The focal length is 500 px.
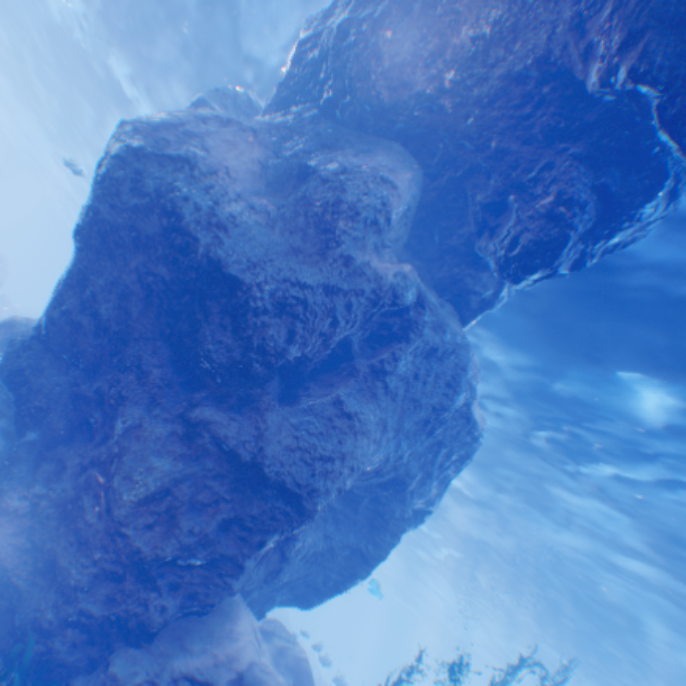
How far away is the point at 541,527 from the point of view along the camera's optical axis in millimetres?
19911

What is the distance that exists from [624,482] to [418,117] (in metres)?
11.7

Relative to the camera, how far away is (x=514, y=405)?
52.5ft

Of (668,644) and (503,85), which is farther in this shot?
(668,644)

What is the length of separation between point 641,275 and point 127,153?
962cm

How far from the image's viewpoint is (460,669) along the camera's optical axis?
1187 cm

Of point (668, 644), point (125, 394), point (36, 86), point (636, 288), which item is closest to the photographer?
point (125, 394)

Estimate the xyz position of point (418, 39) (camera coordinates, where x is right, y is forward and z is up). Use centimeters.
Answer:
(108, 802, 453)

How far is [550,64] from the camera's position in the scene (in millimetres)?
7184

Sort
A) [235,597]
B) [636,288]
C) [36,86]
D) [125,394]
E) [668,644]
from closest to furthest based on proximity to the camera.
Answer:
[125,394] → [235,597] → [636,288] → [668,644] → [36,86]

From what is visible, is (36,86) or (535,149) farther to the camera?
(36,86)

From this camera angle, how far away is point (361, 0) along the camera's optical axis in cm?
863

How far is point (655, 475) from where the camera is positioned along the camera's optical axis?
13449 millimetres

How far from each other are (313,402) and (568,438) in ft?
32.6

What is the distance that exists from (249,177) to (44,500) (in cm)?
625

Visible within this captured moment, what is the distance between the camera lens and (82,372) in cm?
827

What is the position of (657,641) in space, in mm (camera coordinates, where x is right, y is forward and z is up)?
(11630, 18942, -11198)

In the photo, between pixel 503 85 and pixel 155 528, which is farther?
pixel 503 85

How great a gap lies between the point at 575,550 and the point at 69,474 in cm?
1831

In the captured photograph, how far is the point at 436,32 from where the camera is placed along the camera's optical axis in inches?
307

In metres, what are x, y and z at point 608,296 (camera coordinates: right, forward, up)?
(5.50, 11.08, 0.92)

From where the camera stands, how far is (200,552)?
7290 mm

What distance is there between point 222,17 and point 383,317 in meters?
11.0
